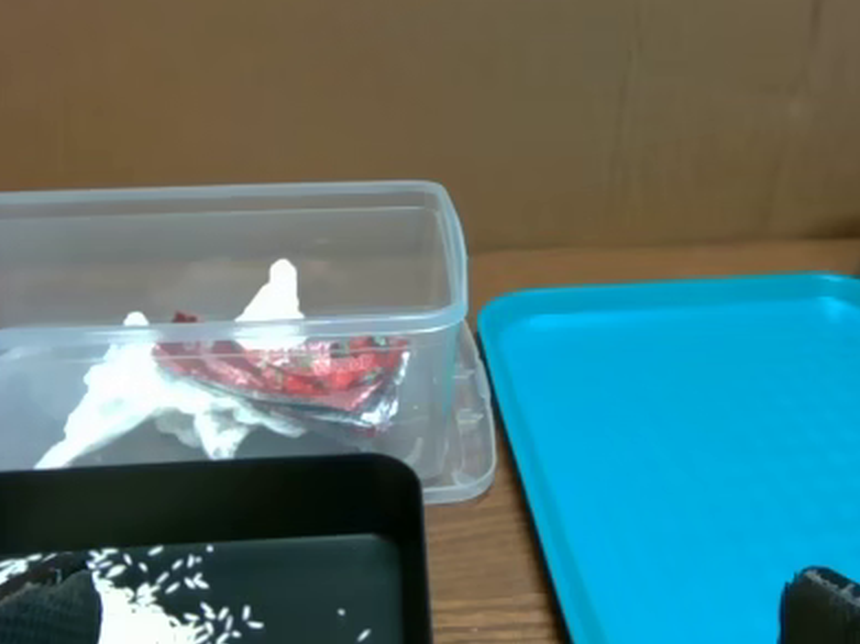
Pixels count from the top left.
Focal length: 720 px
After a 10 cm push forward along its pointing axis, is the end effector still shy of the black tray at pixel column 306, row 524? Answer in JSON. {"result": true}
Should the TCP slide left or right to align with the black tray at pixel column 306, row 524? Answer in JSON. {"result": "left"}
